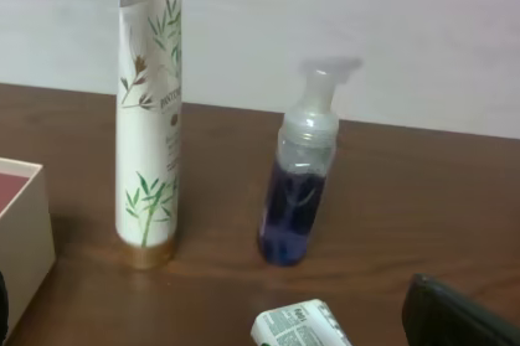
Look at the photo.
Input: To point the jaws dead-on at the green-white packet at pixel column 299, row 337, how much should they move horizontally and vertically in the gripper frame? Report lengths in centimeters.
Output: Go 5.9 cm to the right and 13.4 cm down.
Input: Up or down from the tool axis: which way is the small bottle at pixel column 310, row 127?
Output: For pointing at the small bottle at pixel column 310, row 127, the required vertical shift in the gripper's own frame is down.
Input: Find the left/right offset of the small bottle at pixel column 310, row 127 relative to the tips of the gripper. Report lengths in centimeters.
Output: 7.7 cm to the right or so.
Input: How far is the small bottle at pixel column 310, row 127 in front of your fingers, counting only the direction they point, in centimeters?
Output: About 20.5 cm.
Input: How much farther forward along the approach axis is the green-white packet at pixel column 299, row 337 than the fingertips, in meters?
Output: Approximately 0.108 m.
